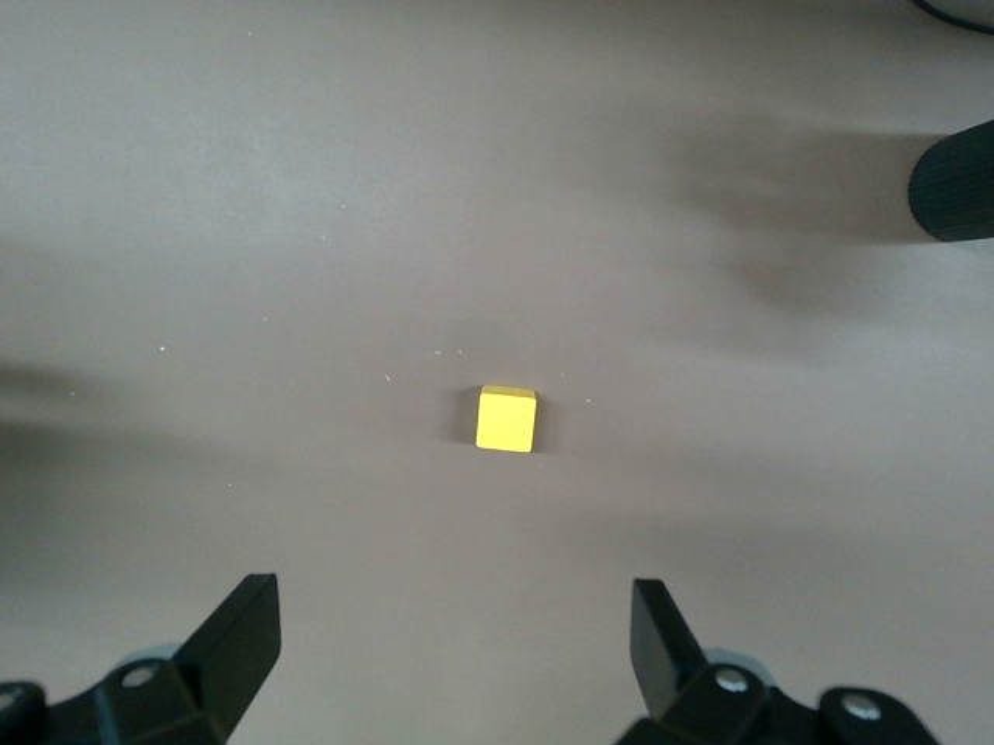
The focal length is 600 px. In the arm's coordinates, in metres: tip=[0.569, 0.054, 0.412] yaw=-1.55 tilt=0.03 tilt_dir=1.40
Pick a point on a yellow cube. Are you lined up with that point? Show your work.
Yellow cube: pixel (505, 426)
Going straight down, the gripper lands at: (495, 395)
Error right in the picture ≈ 0.009 m
Error up in the picture ≈ -0.027 m
Picture right, in the arm's axes = (cos(yaw), sin(yaw)) = (cos(-1.55), sin(-1.55)) = (0.021, -1.000)
Picture up, in the arm's axes = (-sin(yaw), cos(yaw)) = (1.000, 0.021)
Move = error right × picture right + error up × picture up = 0.009 × (0.021, -1.000) + (-0.027) × (1.000, 0.021) = (-0.027, -0.010) m
Goal = tip + move = (0.569, 0.054) + (-0.027, -0.010) = (0.542, 0.044) m
Distance to move = √((-0.027)² + (-0.010)²) = 0.029 m
Lined up (within 0.02 m)? 0.029 ≥ 0.02, so no
